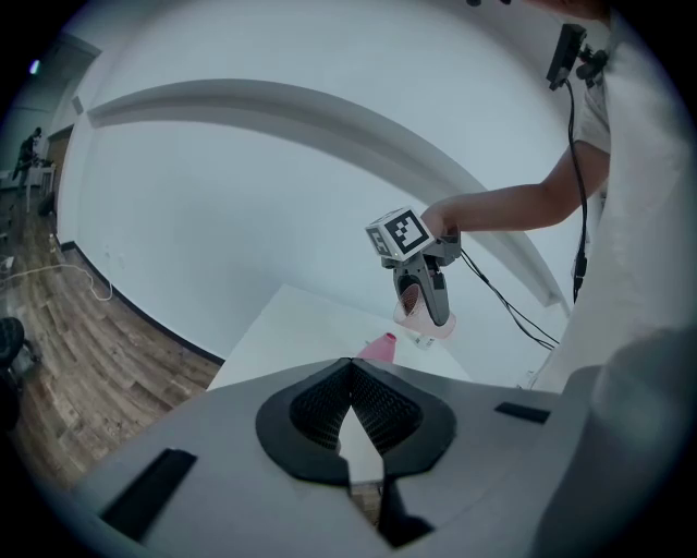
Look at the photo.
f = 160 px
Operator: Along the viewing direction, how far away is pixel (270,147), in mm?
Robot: 554 millimetres
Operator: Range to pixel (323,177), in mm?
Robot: 614 millimetres
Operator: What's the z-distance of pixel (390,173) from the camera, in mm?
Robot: 630 millimetres
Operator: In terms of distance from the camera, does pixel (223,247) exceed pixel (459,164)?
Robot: yes
